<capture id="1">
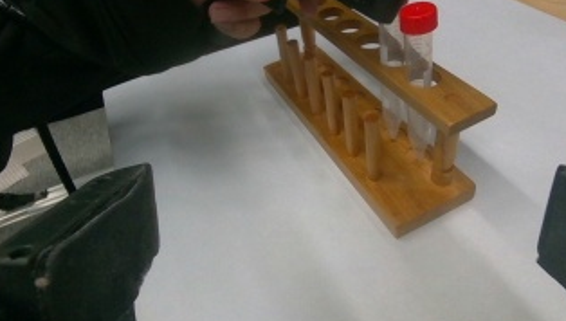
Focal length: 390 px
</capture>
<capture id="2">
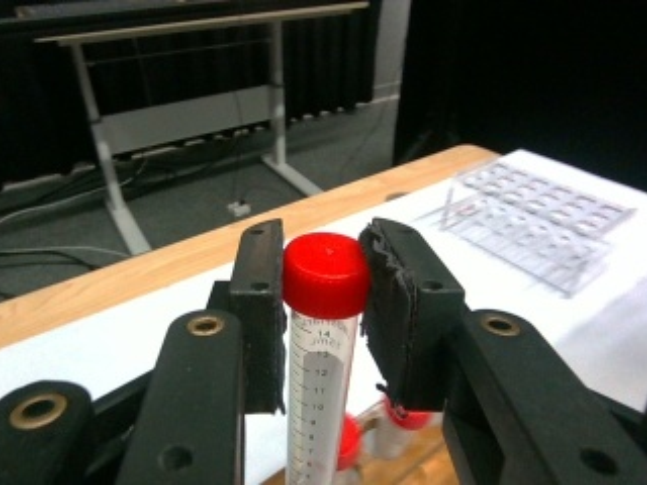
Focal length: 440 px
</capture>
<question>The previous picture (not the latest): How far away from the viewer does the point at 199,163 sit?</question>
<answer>It's roughly 0.351 meters from the lens.</answer>
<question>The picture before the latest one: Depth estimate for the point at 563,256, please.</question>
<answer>The camera is 0.079 meters from the point at 563,256.</answer>
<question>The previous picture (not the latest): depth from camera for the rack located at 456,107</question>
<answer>Around 0.220 meters.</answer>
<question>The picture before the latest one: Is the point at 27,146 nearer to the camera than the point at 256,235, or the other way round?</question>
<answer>I'd say the point at 256,235.</answer>
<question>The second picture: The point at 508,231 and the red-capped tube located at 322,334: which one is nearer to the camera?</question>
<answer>The red-capped tube located at 322,334, I think.</answer>
